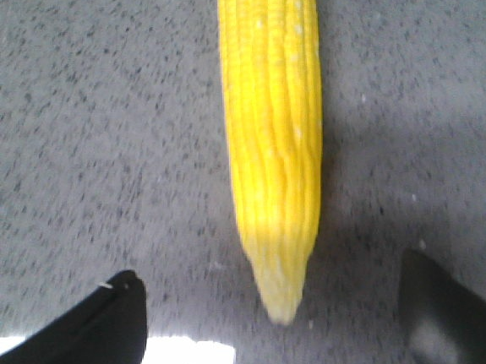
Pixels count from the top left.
Seen from the wrist camera, the corn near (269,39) sits off the gripper axis vertically, at 6.6 centimetres up.
Compared with the fingertips, the corn sits off to the side by 0.3 centimetres to the left.
The corn appears at a camera distance of 19.3 centimetres.
